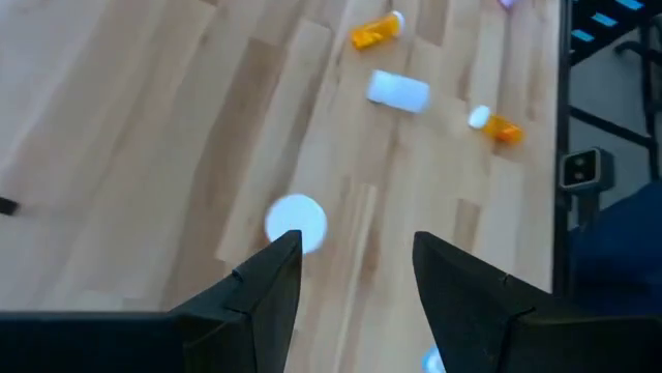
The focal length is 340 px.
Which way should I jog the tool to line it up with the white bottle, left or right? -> left
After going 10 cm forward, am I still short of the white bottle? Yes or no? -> yes
